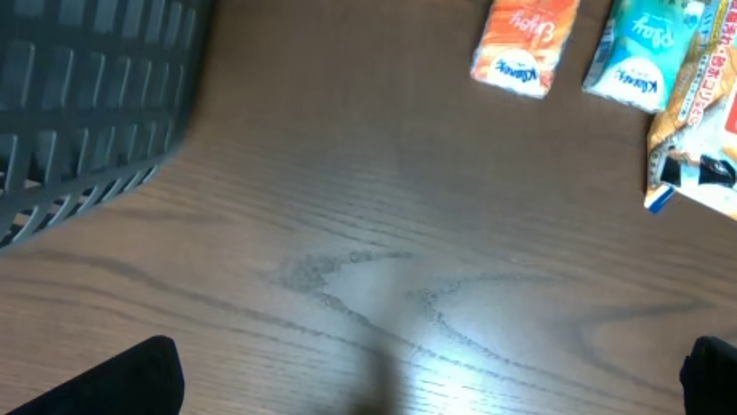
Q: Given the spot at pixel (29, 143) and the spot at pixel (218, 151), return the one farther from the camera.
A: The spot at pixel (218, 151).
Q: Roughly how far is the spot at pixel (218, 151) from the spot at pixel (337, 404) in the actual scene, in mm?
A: 215 mm or so.
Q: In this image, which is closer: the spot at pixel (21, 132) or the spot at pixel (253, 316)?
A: I'd say the spot at pixel (21, 132).
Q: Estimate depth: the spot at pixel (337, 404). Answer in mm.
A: The camera is 418 mm from the spot at pixel (337, 404).
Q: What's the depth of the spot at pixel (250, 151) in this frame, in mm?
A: The spot at pixel (250, 151) sits about 395 mm away.
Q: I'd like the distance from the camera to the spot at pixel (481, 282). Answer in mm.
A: Around 383 mm.
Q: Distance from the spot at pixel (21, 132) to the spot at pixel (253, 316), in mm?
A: Looks like 240 mm.
